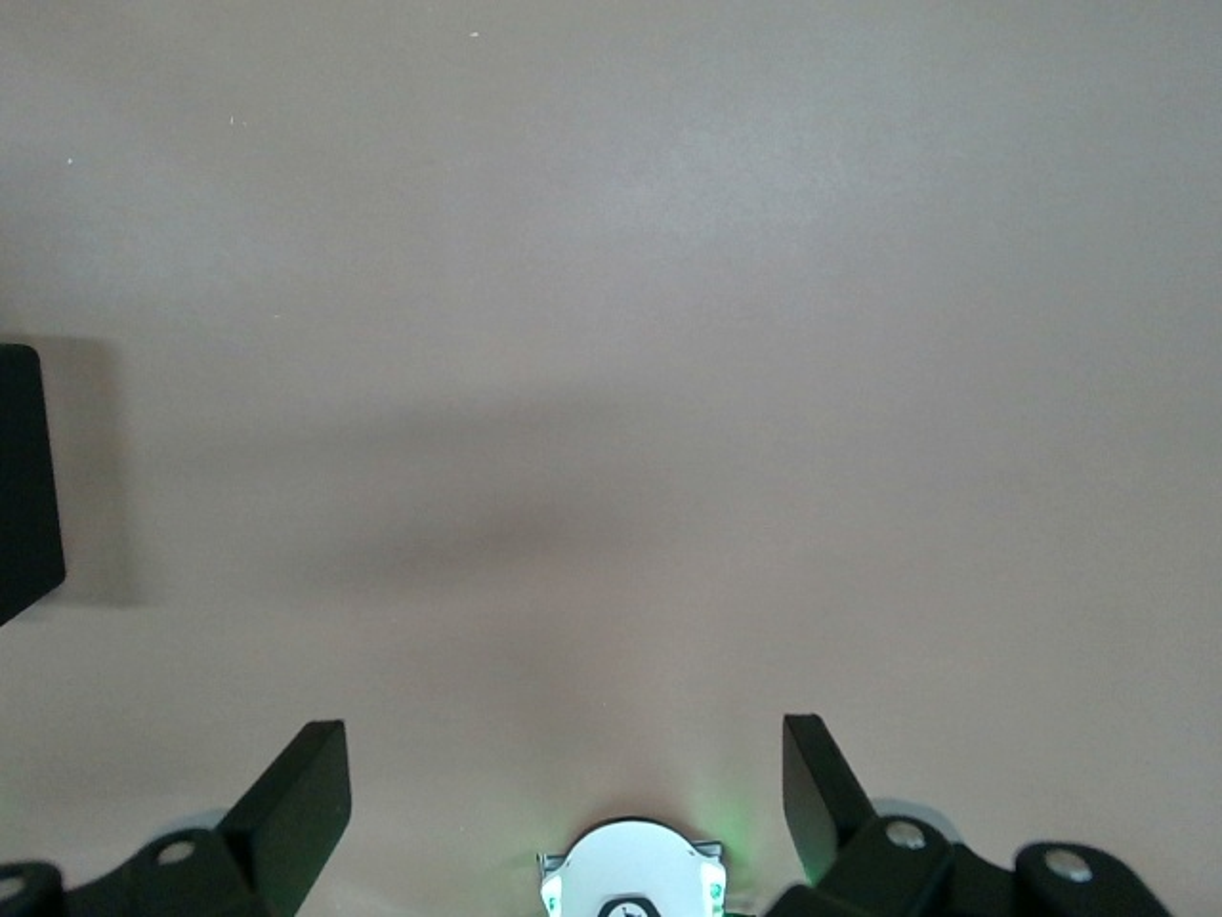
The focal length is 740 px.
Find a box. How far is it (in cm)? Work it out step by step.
Pixel: (25, 488)
Edges: (33, 348), (33, 604)
Size in pixels = 604 - 348 = 256 px
True size: about 22.2 cm
Distance from the camera = focal length * true size / size in pixels = 740 * 22.2 / 256 = 64.2 cm
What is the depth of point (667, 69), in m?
0.57
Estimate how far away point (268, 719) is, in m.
0.72
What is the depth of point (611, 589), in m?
0.68
